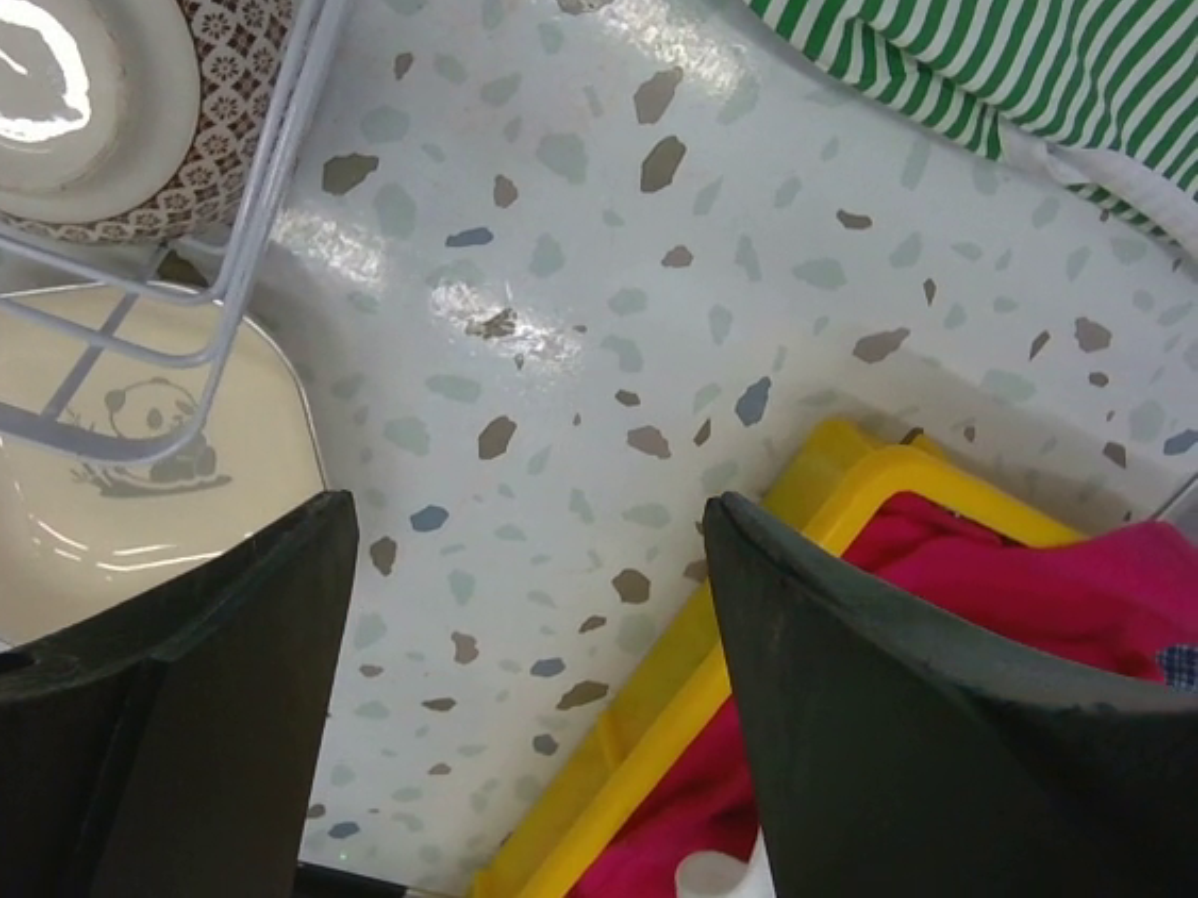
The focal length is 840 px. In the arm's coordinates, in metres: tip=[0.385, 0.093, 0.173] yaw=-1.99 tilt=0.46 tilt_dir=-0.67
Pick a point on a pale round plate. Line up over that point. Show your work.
Pale round plate: pixel (22, 47)
Where the gripper would land: (475, 260)
Offset right in the image ≈ -0.098 m
Offset up in the image ≈ 0.073 m
Image right, in the arm's axes = (cos(yaw), sin(yaw)) = (cos(-1.99), sin(-1.99)) = (-0.407, -0.913)
Image up, in the arm's axes = (-sin(yaw), cos(yaw)) = (0.913, -0.407)
Move = offset right × image right + offset up × image up = -0.098 × (-0.407, -0.913) + 0.073 × (0.913, -0.407) = (0.107, 0.060) m
Target = tip + move = (0.385, 0.093) + (0.107, 0.060) = (0.492, 0.153) m
Distance to move = √(0.107² + 0.060²) = 0.123 m
Lined up before the move (within 0.02 m)? 0.123 ≥ 0.02, so no
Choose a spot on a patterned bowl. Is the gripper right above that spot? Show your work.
Patterned bowl: pixel (64, 37)
Where the gripper would land: (475, 260)
Offset right in the image ≈ -0.089 m
Offset up in the image ≈ 0.075 m
Image right, in the arm's axes = (cos(yaw), sin(yaw)) = (cos(-1.99), sin(-1.99)) = (-0.407, -0.913)
Image up, in the arm's axes = (-sin(yaw), cos(yaw)) = (0.913, -0.407)
Move = offset right × image right + offset up × image up = -0.089 × (-0.407, -0.913) + 0.075 × (0.913, -0.407) = (0.105, 0.051) m
Target = tip + move = (0.385, 0.093) + (0.105, 0.051) = (0.490, 0.144) m
Distance to move = √(0.105² + 0.051²) = 0.117 m
Lined up (within 0.02 m)? 0.117 ≥ 0.02, so no
